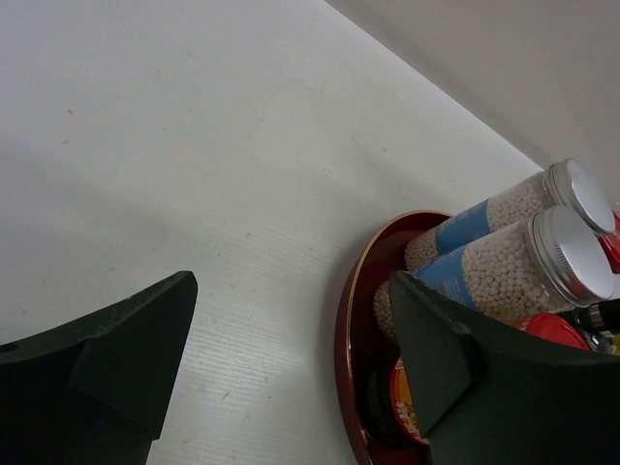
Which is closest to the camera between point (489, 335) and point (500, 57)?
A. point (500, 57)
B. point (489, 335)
B
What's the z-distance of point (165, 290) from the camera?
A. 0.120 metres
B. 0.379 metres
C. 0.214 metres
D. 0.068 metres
A
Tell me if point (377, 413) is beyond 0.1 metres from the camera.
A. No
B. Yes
B
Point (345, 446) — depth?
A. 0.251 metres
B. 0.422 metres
A
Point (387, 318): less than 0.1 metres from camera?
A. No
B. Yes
A
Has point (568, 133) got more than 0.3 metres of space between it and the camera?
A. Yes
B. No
A
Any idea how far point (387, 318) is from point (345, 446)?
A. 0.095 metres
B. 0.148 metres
A
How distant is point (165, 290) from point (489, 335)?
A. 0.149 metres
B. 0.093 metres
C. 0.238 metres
B
